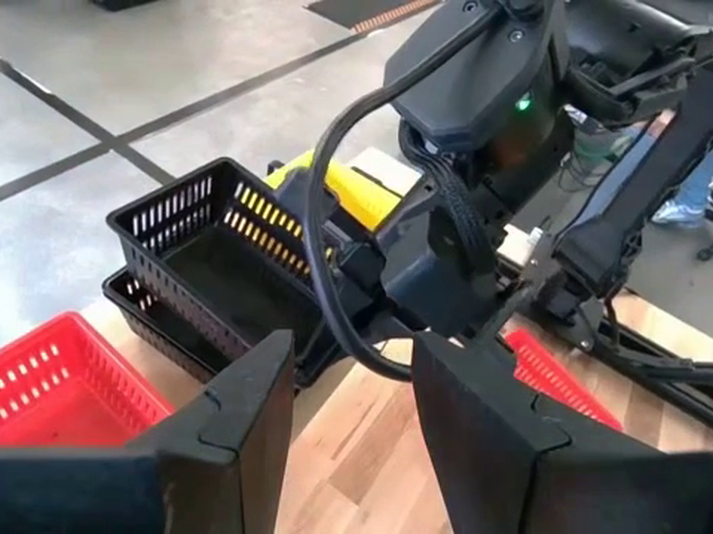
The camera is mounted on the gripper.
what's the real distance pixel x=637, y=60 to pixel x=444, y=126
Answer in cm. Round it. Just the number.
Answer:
10
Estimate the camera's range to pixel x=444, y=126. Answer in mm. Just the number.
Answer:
202
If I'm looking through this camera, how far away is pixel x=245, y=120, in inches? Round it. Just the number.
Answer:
90
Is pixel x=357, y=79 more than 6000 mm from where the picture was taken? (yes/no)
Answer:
No.
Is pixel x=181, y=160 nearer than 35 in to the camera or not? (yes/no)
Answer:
No.
